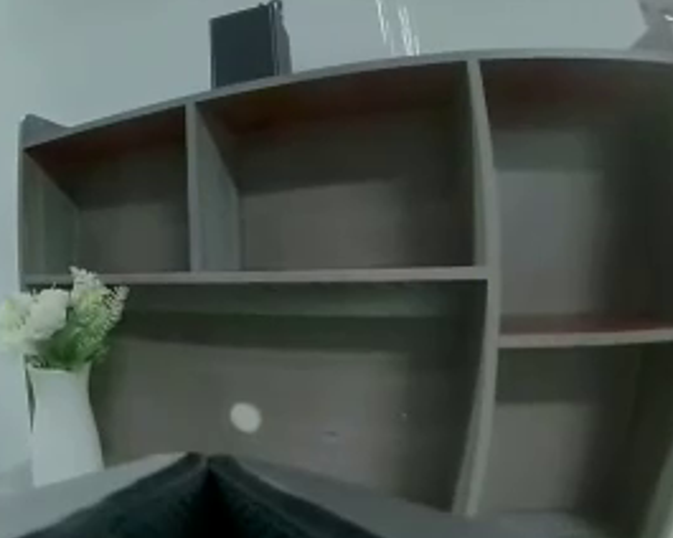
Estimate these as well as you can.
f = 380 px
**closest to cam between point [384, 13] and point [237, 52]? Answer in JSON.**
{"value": "point [237, 52]"}

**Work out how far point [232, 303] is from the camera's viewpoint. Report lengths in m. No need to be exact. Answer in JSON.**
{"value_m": 0.55}

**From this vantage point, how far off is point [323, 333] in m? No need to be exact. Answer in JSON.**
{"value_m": 0.55}

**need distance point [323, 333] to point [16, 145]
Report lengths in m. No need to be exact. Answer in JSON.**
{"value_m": 0.77}

